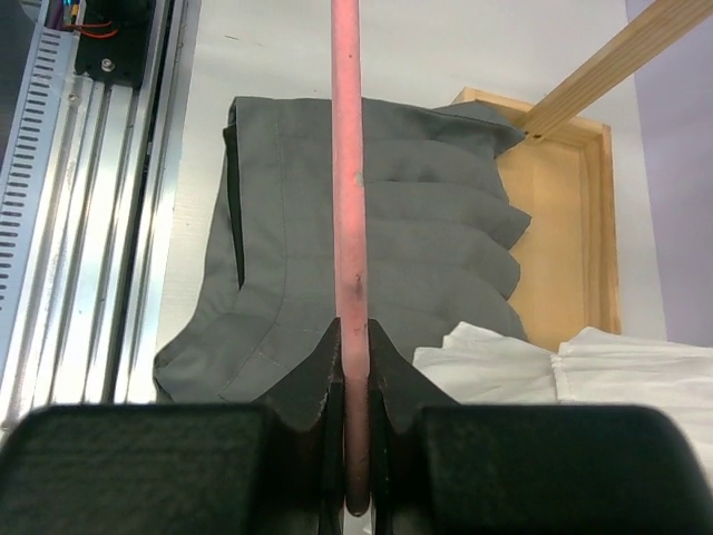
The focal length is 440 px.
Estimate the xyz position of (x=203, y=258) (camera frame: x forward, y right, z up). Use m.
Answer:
(0.495, -0.179, 0.016)

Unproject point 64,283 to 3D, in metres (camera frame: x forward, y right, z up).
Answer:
(0.452, -0.311, -0.012)

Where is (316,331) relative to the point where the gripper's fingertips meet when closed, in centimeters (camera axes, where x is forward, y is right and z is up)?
(20.6, -3.4, -2.9)

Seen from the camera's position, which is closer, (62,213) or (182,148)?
(62,213)

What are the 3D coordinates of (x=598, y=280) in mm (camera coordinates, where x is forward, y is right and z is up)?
(598, 328, -11)

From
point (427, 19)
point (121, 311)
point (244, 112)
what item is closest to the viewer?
point (244, 112)

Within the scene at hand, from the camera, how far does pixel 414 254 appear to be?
0.42 metres

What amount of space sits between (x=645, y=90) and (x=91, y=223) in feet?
2.77

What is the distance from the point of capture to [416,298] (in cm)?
39.5

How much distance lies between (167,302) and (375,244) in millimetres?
242

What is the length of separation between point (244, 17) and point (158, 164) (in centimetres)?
23.6

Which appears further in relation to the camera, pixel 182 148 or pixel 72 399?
pixel 182 148

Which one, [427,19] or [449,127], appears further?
[427,19]

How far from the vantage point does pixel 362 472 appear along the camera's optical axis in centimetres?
10.3

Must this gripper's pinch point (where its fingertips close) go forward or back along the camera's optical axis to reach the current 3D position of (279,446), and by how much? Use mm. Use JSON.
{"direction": "back", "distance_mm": 105}

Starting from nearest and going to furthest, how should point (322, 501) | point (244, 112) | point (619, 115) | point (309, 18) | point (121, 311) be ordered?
1. point (322, 501)
2. point (244, 112)
3. point (121, 311)
4. point (309, 18)
5. point (619, 115)

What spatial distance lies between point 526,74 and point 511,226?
11.40 inches

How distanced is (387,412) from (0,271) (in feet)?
1.71

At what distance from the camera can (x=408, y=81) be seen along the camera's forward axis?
61.8cm

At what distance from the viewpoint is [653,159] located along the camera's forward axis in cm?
69.4

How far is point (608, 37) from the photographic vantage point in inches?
29.45

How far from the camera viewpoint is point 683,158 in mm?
645

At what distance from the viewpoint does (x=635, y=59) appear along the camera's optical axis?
0.46m

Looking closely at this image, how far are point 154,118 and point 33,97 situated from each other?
4.87 inches

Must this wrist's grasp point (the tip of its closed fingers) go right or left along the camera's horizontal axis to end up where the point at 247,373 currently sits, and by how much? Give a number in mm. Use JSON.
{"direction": "left", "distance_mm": 79}

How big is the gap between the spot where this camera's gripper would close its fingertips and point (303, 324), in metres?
0.22

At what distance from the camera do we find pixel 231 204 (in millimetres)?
409
